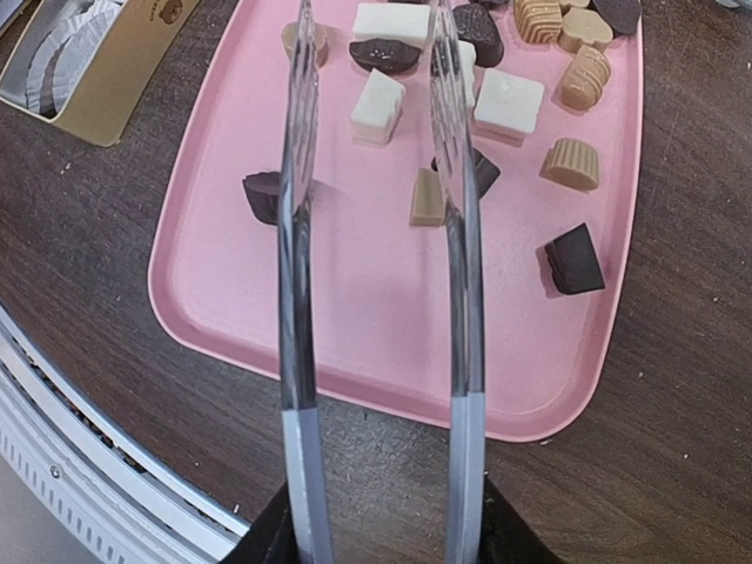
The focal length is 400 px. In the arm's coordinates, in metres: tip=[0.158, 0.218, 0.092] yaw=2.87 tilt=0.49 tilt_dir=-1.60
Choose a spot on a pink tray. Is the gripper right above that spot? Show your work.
Pink tray: at (353, 319)
Going straight down, the gripper lands at: (409, 417)
Gap right in the picture ≈ -0.025 m
Gap up in the picture ≈ 0.042 m
Picture right, in the arm's axes = (cos(yaw), sin(yaw)) = (cos(2.87), sin(2.87)) = (-0.963, 0.268)
Picture up, in the arm's axes = (-sin(yaw), cos(yaw)) = (-0.268, -0.963)
Move = gap right × picture right + gap up × picture up = -0.025 × (-0.963, 0.268) + 0.042 × (-0.268, -0.963) = (0.013, -0.047) m
New position = tip + move = (0.158, 0.218) + (0.013, -0.047) = (0.171, 0.171) m
Distance to move = √(0.013² + (-0.047)²) = 0.049 m
Lined up (within 0.02 m)? 0.049 ≥ 0.02, so no
